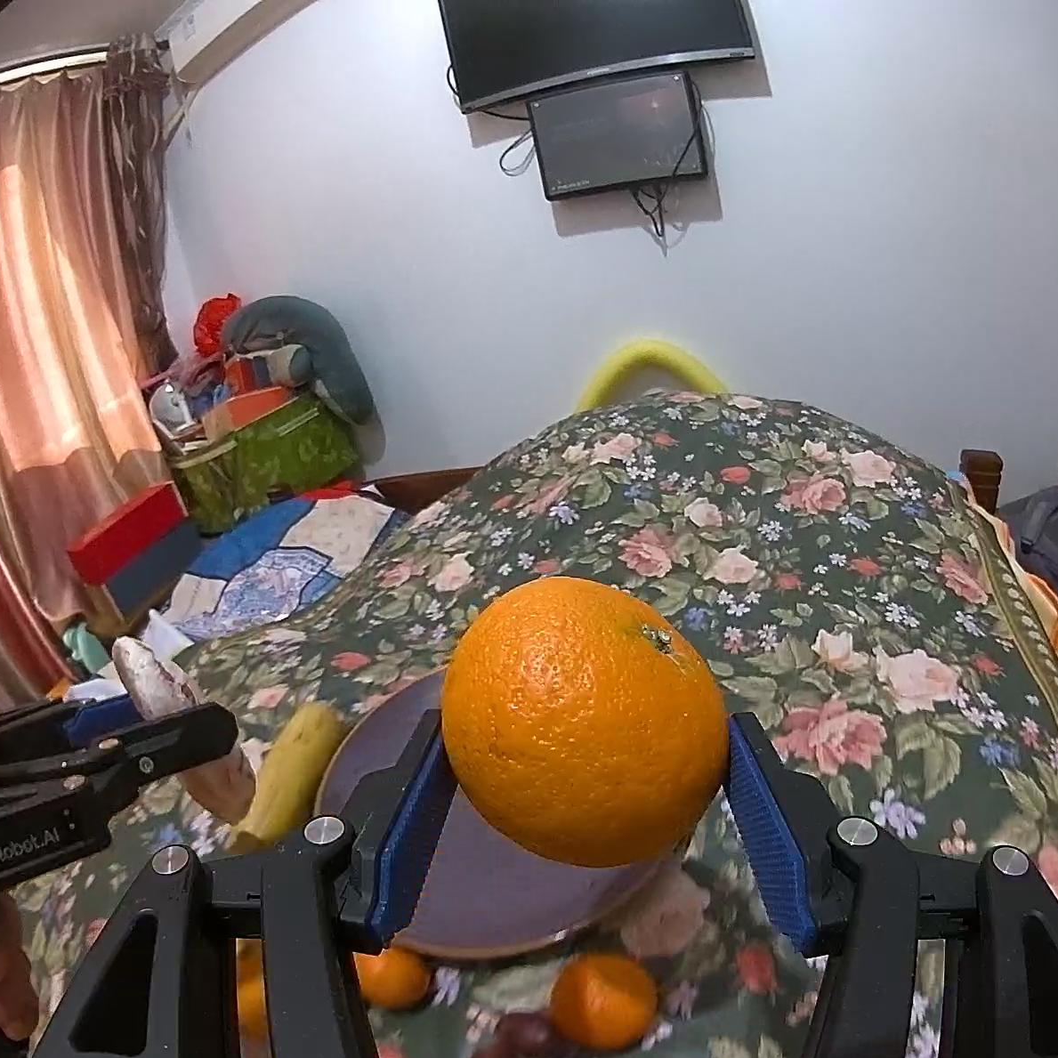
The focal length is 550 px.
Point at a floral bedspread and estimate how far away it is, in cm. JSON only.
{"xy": [856, 608], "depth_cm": 34.1}
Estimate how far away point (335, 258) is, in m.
1.347
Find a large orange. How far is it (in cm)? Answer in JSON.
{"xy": [584, 721], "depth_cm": 9.1}
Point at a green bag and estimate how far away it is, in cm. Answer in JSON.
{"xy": [297, 448], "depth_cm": 145.5}
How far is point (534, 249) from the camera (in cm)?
123.2
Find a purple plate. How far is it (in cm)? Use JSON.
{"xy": [490, 901], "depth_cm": 20.7}
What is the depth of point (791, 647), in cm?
32.7
